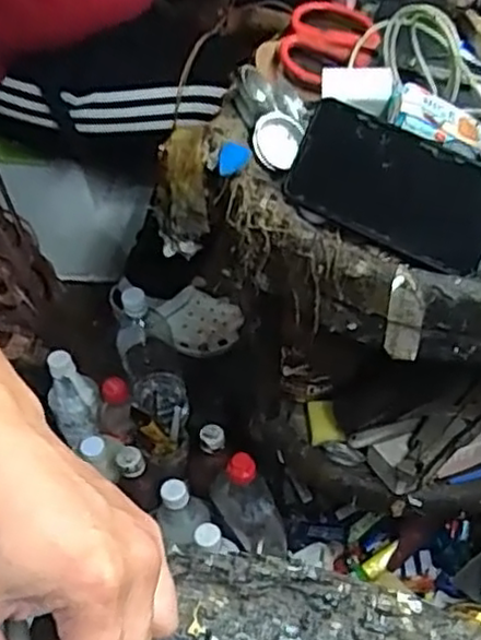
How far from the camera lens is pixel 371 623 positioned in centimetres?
38.1

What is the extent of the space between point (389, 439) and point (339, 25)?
372mm

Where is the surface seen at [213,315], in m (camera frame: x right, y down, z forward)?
(-0.040, -0.001, 1.183)

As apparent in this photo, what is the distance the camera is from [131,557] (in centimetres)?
27.7

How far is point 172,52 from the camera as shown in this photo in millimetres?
1028

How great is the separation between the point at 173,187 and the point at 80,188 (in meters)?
0.641

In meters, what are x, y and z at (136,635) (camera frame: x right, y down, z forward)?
(-0.044, 0.130, 0.283)

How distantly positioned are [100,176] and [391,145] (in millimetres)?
755

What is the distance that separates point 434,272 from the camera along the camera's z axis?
50.6cm

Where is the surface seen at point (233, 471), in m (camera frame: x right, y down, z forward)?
(-0.008, 0.166, 0.771)

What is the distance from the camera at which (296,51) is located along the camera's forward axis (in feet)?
2.241

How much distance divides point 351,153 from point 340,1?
231 mm

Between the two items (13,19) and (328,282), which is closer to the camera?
(328,282)

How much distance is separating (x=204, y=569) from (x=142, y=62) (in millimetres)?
774

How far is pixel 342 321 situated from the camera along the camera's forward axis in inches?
21.45

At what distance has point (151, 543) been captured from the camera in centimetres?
29.4

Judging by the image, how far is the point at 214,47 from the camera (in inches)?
40.63

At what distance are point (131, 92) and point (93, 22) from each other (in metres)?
0.083

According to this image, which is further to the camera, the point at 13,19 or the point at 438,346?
the point at 13,19

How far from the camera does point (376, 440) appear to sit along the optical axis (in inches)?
27.36
